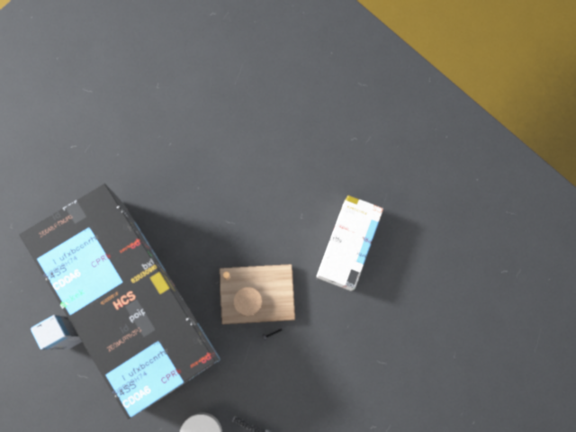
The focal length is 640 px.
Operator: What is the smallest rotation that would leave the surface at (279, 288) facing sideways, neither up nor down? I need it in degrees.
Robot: 90 degrees
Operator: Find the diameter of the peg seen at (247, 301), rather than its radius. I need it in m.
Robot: 0.033 meters
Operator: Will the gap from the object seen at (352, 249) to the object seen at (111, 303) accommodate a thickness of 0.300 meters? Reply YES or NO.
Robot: NO
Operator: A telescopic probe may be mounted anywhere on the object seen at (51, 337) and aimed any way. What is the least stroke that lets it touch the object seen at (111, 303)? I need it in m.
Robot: 0.008 meters
